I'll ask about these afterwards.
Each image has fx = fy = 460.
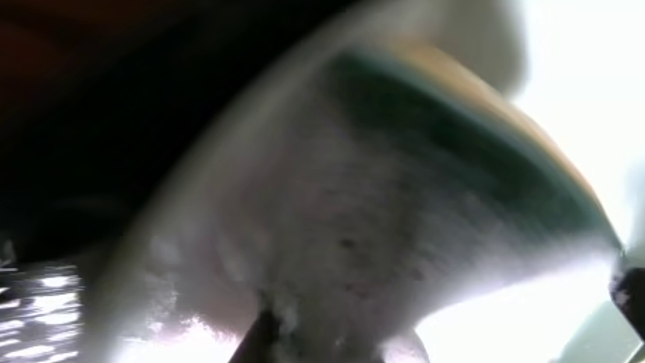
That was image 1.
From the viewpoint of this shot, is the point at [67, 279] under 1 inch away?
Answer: no
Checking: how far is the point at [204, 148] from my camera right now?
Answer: 3.4 inches
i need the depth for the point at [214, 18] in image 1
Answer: 3.0 inches
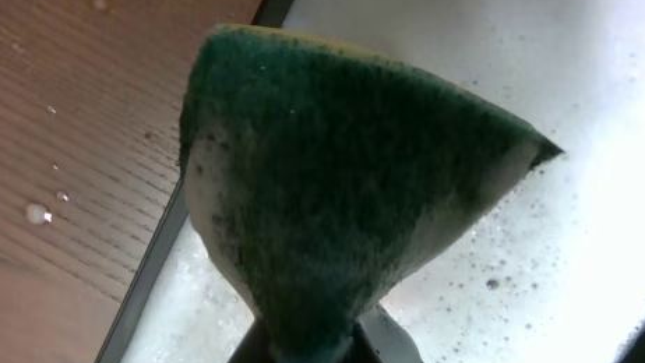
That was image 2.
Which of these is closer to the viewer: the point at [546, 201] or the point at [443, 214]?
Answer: the point at [443, 214]
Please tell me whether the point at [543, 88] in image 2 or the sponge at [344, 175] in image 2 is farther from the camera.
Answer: the point at [543, 88] in image 2
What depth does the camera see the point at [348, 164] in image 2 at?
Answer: 2.9 inches
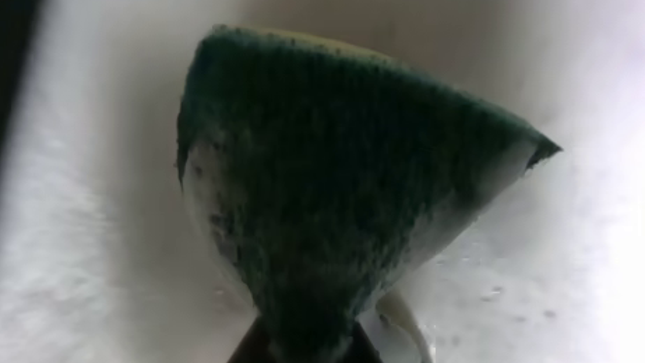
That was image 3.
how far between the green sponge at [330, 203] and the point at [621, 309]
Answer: 3.8 inches
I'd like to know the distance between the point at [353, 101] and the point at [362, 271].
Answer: 1.1 inches
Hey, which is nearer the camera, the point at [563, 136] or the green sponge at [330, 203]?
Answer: the green sponge at [330, 203]
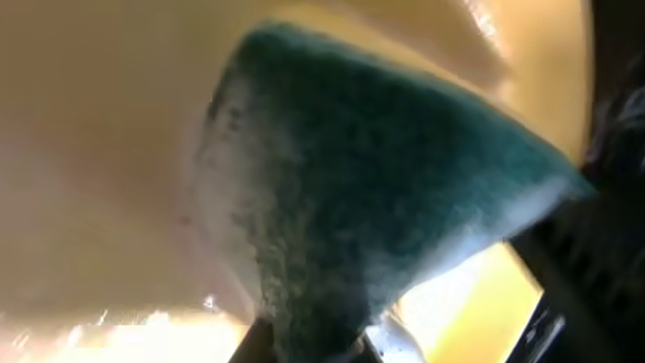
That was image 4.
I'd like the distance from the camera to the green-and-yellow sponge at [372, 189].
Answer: 3.2 inches
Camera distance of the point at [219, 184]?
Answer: 3.4 inches
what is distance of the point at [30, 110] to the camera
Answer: 2.6 inches
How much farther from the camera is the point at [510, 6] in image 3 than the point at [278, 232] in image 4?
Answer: 0.9 inches
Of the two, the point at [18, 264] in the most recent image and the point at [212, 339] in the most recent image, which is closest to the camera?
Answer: the point at [18, 264] in the most recent image
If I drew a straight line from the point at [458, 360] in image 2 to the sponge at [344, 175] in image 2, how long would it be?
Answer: 5.8 inches
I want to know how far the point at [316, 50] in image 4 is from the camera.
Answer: 3.3 inches
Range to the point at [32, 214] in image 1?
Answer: 3.0 inches
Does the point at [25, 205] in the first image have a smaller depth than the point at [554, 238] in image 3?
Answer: yes
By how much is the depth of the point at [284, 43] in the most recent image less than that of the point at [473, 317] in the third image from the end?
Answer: 4.1 inches
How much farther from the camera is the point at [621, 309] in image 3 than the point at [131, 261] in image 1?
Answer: 1.3 inches
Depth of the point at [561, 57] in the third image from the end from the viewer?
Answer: 6.3 inches
